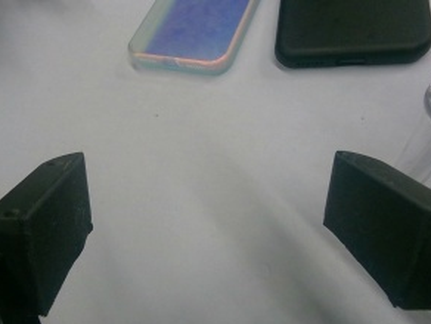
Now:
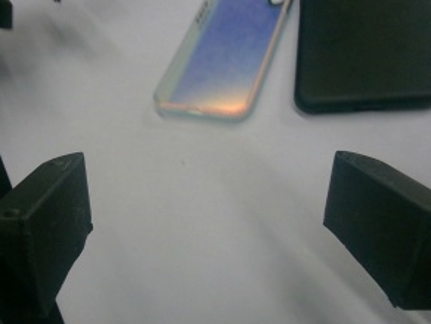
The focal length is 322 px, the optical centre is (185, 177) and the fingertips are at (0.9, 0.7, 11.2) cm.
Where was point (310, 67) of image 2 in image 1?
[292, 18]
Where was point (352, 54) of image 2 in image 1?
[335, 6]
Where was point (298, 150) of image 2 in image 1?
[278, 103]
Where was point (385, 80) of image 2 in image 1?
[369, 33]
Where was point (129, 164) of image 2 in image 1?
[100, 119]
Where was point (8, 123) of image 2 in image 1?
out of view
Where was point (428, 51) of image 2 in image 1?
[412, 4]
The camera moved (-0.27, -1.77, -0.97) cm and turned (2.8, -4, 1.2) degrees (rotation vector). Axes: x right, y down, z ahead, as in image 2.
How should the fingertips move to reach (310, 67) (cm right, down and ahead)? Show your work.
Match in image 1: (292, 18)
Lens distortion: small
With the camera's turn undone = (292, 18) rotated by (-2.8, 4, -1.2) degrees = (312, 31)
Parallax in y = 31 - 67 = -36 px
Pixels from centre = 31 - 177 = -146 px
Depth = (focal length · move down - pixels from centre · move ahead) / parallax = (322 · (-1.77) - (-146) · (-0.97)) / (-36) = (-569.94 - 141.62) / (-36) = -711.56 / (-36) = 19.8 cm
Right of the camera = (x - centre x) · depth / focal length = (310 - 185) · 19.8 / 322 = 7.7 cm
Down from the camera = (y - centre y) · depth / focal length = (67 - 177) · 19.8 / 322 = -6.8 cm
Offset = (right, down, depth) - fingertips = (7.7, -6.8, 19.8) - (0.9, 0.7, 11.2) = (6.8, -7.5, 8.6) cm
Between the fingers? no
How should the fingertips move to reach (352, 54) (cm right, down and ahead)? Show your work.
Match in image 1: (335, 6)
Lens distortion: small
With the camera's turn undone = (335, 6) rotated by (-2.8, 4, -1.2) degrees = (356, 17)
Parallax in y = 17 - 54 = -37 px
Pixels from centre = 17 - 177 = -160 px
Depth = (focal length · move down - pixels from centre · move ahead) / parallax = (322 · (-1.77) - (-160) · (-0.97)) / (-37) = (-569.94 - 155.2) / (-37) = -725.14 / (-37) = 19.6 cm
Right of the camera = (x - centre x) · depth / focal length = (352 - 185) · 19.6 / 322 = 10.2 cm
Down from the camera = (y - centre y) · depth / focal length = (54 - 177) · 19.6 / 322 = -7.5 cm
Offset = (right, down, depth) - fingertips = (10.2, -7.5, 19.6) - (0.9, 0.7, 11.2) = (9.3, -8.2, 8.4) cm
Between the fingers? no
